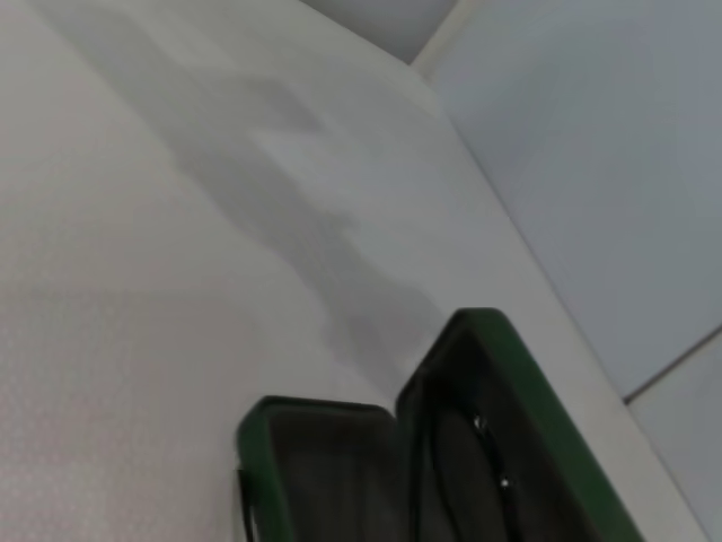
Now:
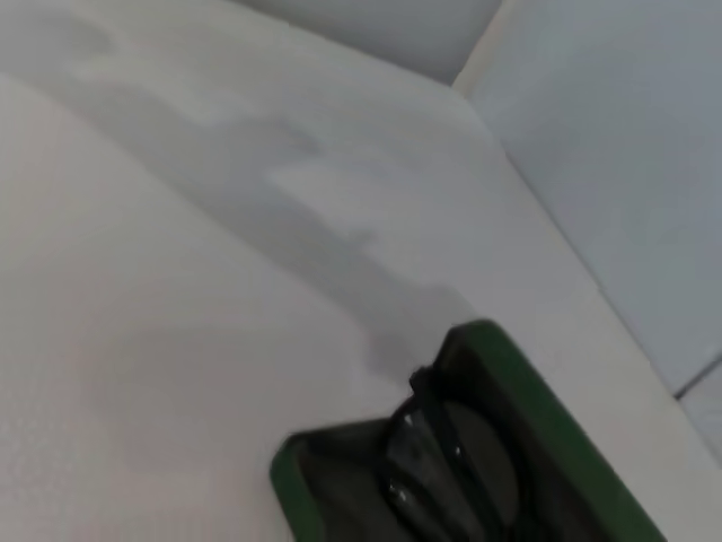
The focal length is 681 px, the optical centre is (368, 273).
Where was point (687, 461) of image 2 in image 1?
[637, 467]
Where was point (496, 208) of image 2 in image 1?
[456, 196]
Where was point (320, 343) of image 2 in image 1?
[287, 319]
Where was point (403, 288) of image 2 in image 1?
[369, 268]
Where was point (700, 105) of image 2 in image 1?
[672, 110]
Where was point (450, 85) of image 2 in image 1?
[409, 65]
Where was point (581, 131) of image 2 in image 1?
[546, 126]
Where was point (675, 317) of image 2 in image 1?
[630, 322]
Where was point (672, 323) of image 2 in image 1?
[627, 327]
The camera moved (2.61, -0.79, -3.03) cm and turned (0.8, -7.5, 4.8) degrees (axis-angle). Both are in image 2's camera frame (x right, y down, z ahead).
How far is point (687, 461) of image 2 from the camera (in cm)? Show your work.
Same point in image 1: (637, 467)
Lens distortion: small
Without the rotation = (637, 467) rotated by (-0.8, 7.5, -4.8) degrees = (765, 462)
Shift in x = 765 - 687 = 78 px
Pixels from centre = 765 - 368 = 397 px
Depth = (focal length * move right - pixels from centre * move ahead) / shift = (681 * 2.61 - 397 * (-3.03)) / 78 = (1777.41 - (-1202.91)) / 78 = 2980.32 / 78 = 38.2 cm
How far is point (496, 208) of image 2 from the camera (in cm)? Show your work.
Same point in image 1: (456, 196)
Lens distortion: small
Without the rotation = (456, 196) rotated by (-0.8, 7.5, -4.8) degrees = (542, 193)
Shift in x = 542 - 496 = 46 px
Pixels from centre = 542 - 368 = 174 px
Depth = (focal length * move right - pixels from centre * move ahead) / shift = (681 * 2.61 - 174 * (-3.03)) / 46 = (1777.41 - (-527.22)) / 46 = 2304.63 / 46 = 50.1 cm
